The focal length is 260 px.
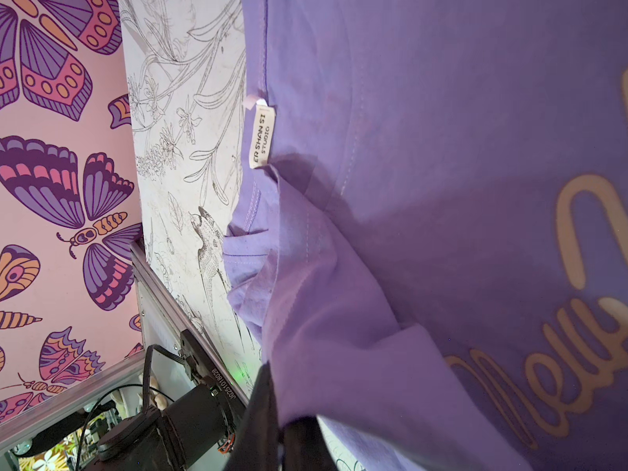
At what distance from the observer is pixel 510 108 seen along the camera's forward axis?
0.10m

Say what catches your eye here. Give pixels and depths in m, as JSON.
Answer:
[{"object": "white neck label", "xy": [262, 136], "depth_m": 0.172}]

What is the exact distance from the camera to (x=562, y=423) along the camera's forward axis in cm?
11.3

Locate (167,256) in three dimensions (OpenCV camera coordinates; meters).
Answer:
(-0.206, 0.027, 0.349)

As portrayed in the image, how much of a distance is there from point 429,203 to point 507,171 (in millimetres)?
28

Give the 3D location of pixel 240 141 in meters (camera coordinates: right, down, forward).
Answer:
(-0.056, -0.066, 0.194)

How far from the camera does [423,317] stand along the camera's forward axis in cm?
13.7

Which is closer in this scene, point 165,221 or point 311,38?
point 311,38

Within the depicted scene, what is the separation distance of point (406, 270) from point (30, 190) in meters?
0.47

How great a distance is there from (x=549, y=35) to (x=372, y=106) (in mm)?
58

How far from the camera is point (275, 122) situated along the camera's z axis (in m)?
0.17

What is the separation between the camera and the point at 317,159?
0.502ft

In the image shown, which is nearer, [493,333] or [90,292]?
[493,333]

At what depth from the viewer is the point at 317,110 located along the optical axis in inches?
5.71

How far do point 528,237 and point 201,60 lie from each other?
0.23 metres

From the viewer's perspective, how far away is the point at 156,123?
0.904ft

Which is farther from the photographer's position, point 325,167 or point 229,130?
point 229,130

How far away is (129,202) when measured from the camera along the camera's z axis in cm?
42.6
